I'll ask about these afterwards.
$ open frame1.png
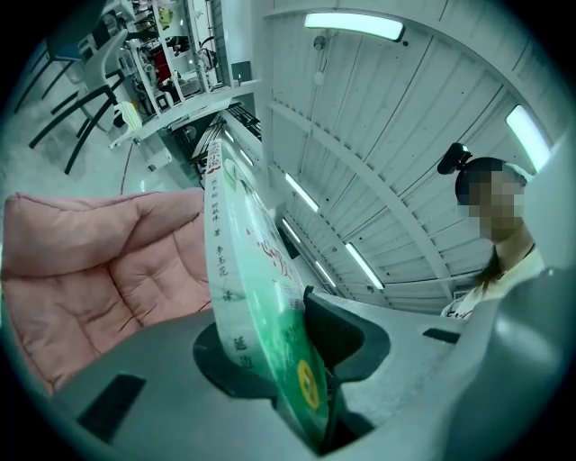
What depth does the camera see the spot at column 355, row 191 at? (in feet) The depth is 7.2 ft.
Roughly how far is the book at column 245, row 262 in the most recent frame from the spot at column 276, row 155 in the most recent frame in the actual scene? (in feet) 13.5 ft
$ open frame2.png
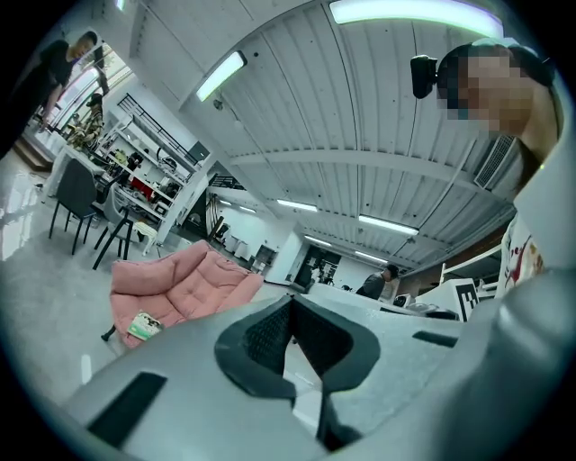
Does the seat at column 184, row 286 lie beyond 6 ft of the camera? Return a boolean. false
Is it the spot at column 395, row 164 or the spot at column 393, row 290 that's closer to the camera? The spot at column 395, row 164 is nearer.
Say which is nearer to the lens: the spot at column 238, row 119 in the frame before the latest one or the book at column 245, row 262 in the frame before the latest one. Looks like the book at column 245, row 262 in the frame before the latest one.
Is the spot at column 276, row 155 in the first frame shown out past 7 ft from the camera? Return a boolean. true
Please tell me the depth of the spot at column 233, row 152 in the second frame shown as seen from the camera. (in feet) Roughly 10.5 ft from the viewpoint.
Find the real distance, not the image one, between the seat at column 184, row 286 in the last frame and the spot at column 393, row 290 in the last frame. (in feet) Best guess: 22.3 ft.
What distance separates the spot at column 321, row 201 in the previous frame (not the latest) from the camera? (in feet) Its depth is about 10.3 ft.
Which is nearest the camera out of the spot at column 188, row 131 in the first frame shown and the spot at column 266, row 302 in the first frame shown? The spot at column 266, row 302 in the first frame shown is the nearer one.
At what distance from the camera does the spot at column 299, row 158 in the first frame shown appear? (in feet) It's roughly 9.4 ft from the lens.
